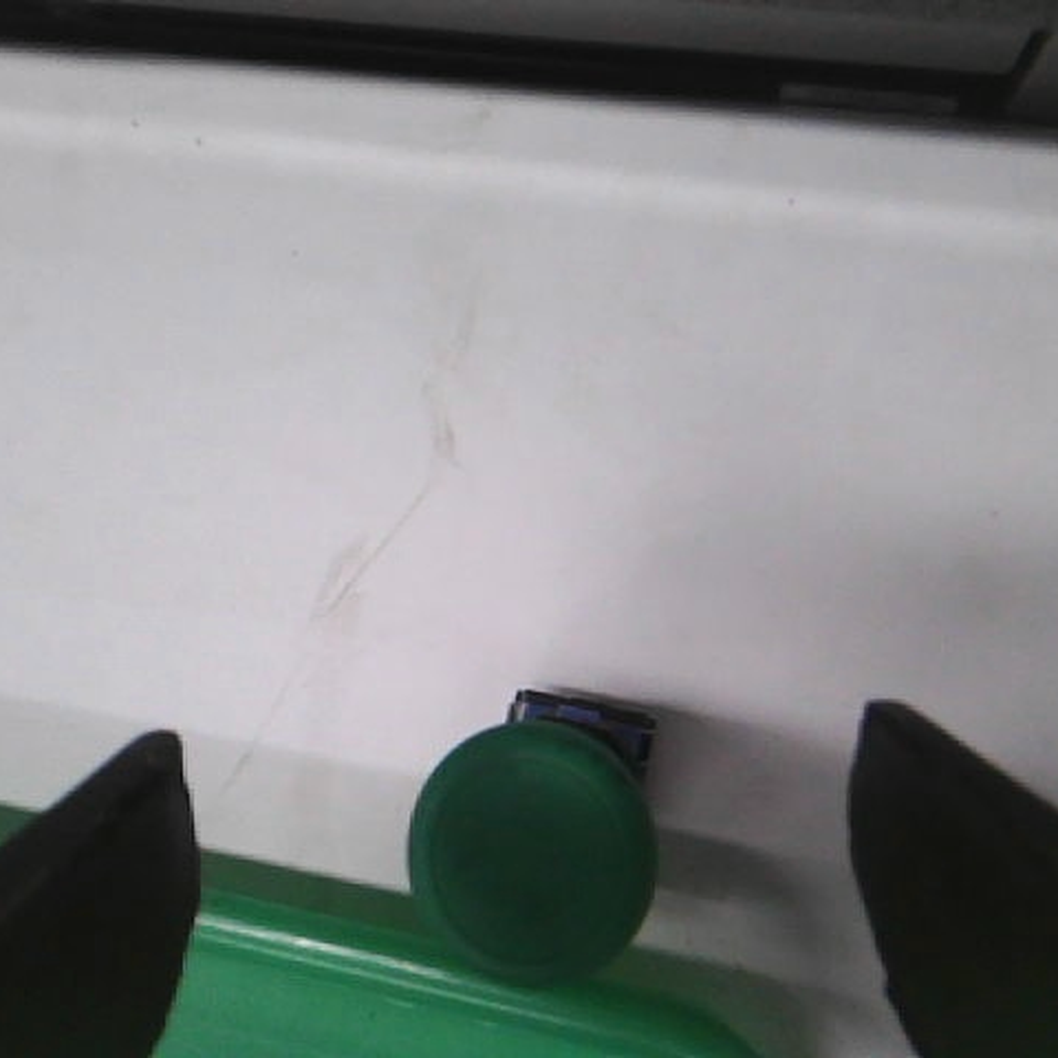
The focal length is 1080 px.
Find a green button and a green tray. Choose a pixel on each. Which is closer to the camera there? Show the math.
Green button: pixel (530, 825), depth ≈ 16.5 cm
Green tray: pixel (294, 981), depth ≈ 23.8 cm
Comparison: 16.5 < 23.8
Answer: green button
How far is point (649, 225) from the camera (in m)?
0.252
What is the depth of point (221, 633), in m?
0.254
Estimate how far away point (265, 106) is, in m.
0.270
